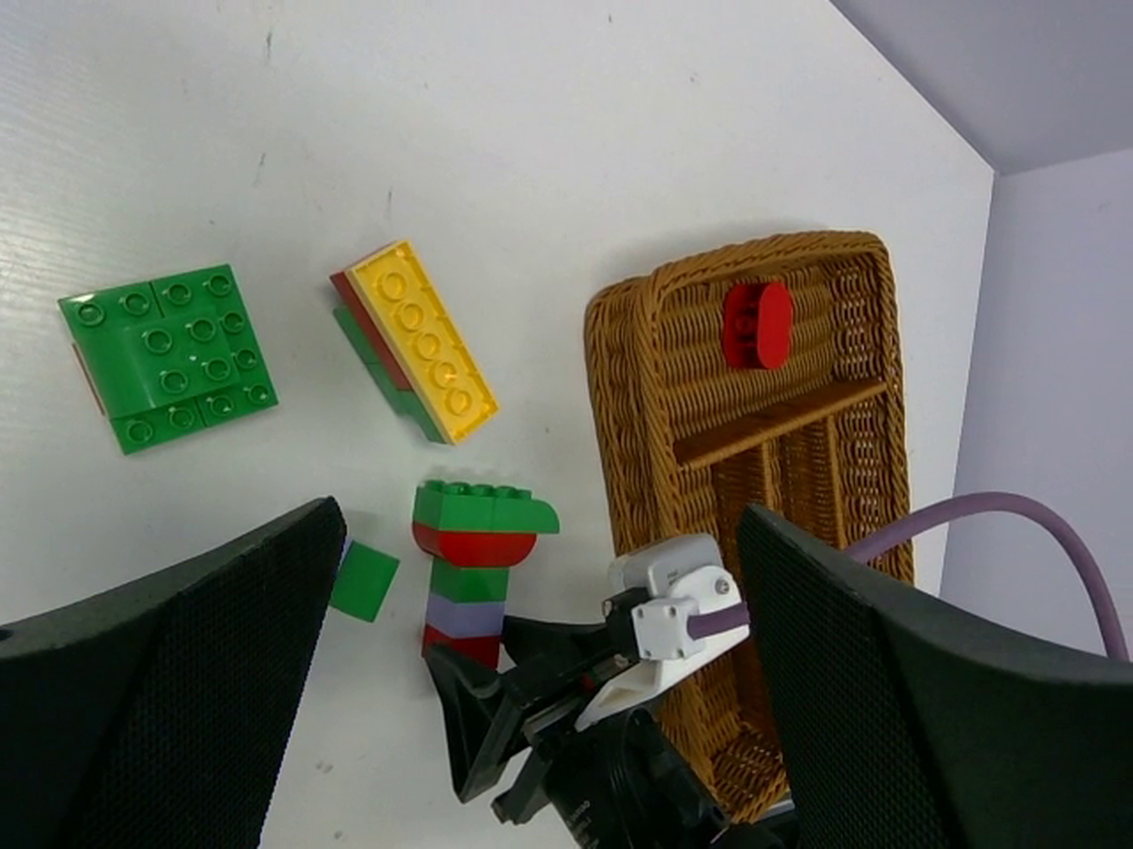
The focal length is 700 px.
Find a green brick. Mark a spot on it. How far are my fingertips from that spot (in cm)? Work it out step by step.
Where the fingertips would meet: pixel (536, 511), depth ≈ 14.9 cm
Green brick: pixel (462, 584), depth ≈ 37.0 cm
Forward = object depth − fingertip depth = 37.0 − 14.9 = 22.1 cm
Right of the fingertips ≈ -4.8 cm
Down from the fingertips ≈ 6.6 cm
Distance = √(forward² + right² + down²) = √(22.1² + (-4.8)² + 6.6²) = 23.6 cm
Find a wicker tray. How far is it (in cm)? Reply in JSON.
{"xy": [701, 437], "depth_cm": 48.5}
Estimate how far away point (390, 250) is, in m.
0.312
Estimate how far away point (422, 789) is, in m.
0.396
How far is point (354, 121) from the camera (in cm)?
34.8
